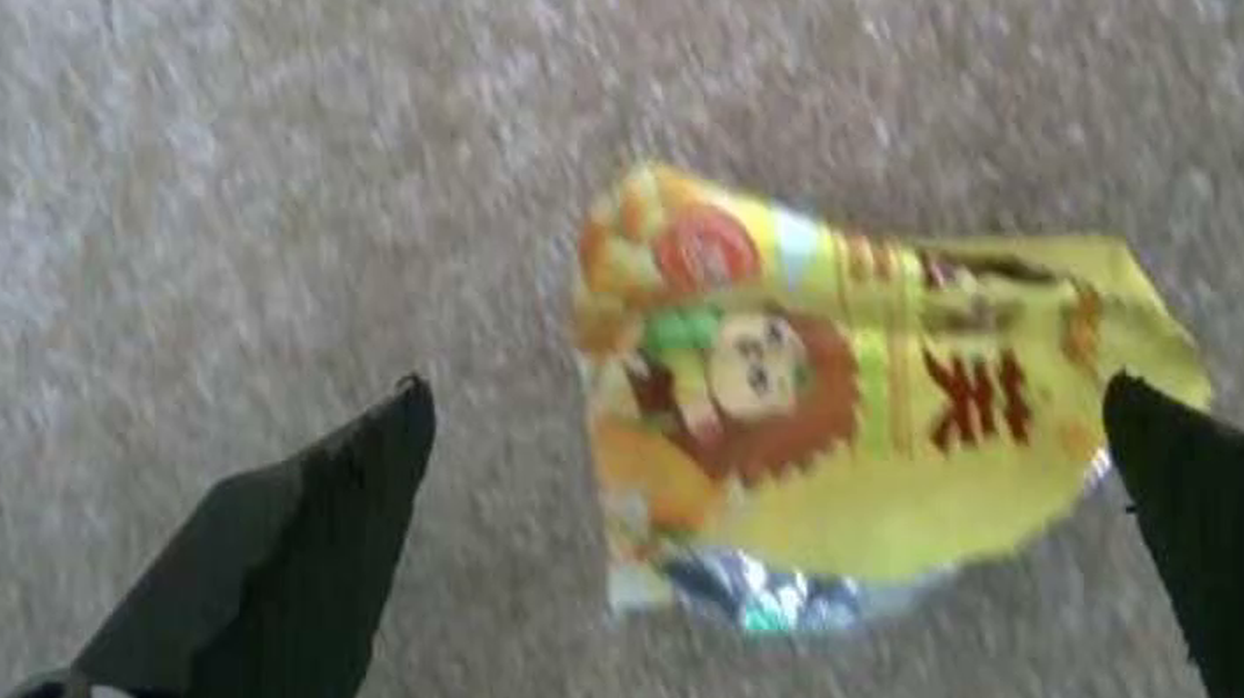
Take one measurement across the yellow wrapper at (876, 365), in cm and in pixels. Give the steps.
Physical size ~ 10.2 cm
Endpoints: (586, 390), (1191, 339)
Apparent size = sqrt((1191 - 586)**2 + (390 - 339)**2) = 607 px
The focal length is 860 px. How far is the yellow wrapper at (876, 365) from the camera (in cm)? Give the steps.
Depth = focal length * physical size / apparent size = 860 * 10.2 / 607 = 14.5 cm
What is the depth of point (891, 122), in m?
0.16
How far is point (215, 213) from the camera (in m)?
0.20
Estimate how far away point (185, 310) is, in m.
0.20
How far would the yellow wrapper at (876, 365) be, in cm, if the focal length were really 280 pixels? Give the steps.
Depth = focal length * physical size / apparent size = 280 * 10.2 / 607 = 4.7 cm
